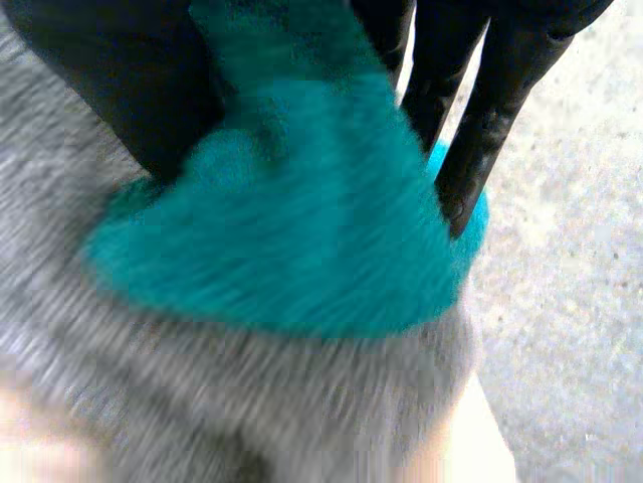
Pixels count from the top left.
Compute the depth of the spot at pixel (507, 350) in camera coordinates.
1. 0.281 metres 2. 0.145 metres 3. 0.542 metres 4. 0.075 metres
3. 0.542 metres
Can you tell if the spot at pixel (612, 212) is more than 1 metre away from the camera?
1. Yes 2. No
2. No
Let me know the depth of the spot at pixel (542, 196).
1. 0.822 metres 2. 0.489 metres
2. 0.489 metres
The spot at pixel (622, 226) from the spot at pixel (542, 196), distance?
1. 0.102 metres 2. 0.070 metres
1. 0.102 metres
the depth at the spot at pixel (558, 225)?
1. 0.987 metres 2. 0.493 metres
2. 0.493 metres
